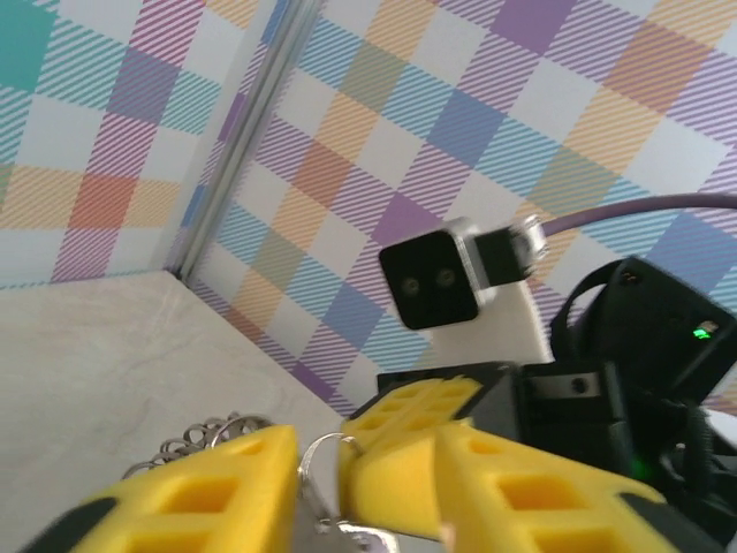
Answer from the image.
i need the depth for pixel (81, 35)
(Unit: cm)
Looks like 50.6 centimetres.
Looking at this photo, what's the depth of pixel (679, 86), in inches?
About 22.4 inches.
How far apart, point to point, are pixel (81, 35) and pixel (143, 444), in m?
About 0.463 metres, straight-line.
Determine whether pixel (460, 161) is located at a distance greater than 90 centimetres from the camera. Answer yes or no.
No
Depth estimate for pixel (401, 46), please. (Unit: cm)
69.9 centimetres.
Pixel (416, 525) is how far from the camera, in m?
I'd estimate 0.120 metres.
